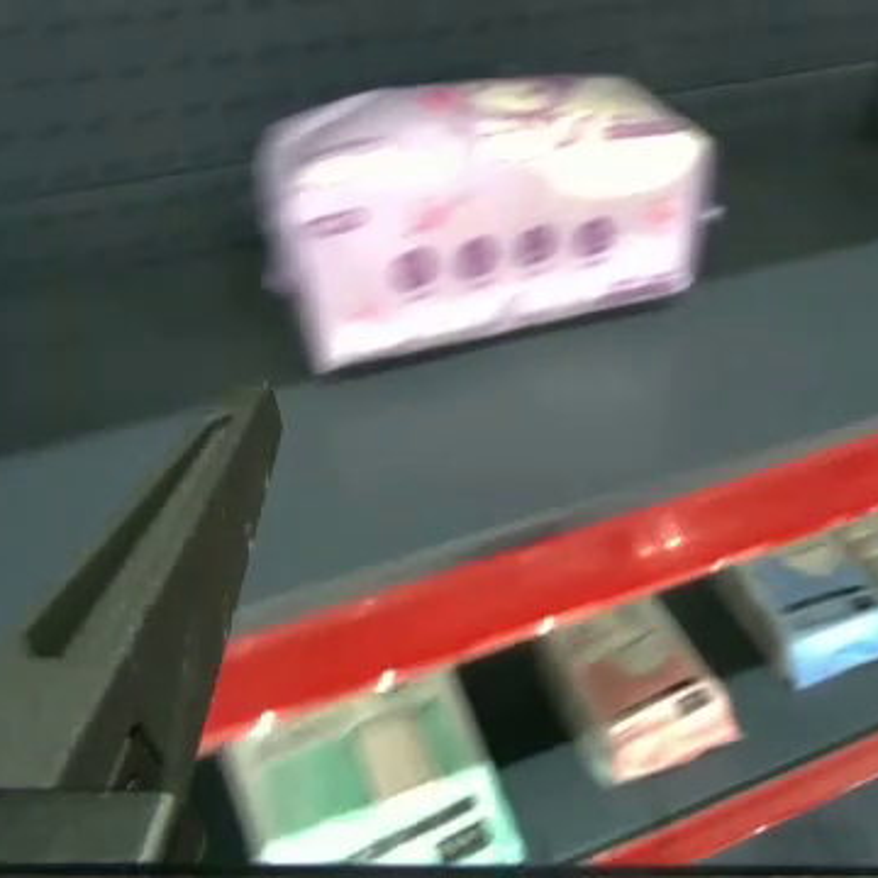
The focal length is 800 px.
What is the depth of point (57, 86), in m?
0.44
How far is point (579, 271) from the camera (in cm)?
41.6
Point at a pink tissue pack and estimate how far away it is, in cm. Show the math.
Pixel: (481, 208)
Edge pixels: (271, 248), (712, 153)
Apparent span = √((712 - 271)² + (248 - 153)²) = 451 px
Physical span ≈ 22.0 cm
Distance = focal length · physical span / apparent span = 800 · 22.0 / 451 = 39.0 cm
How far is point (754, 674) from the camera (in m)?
0.76
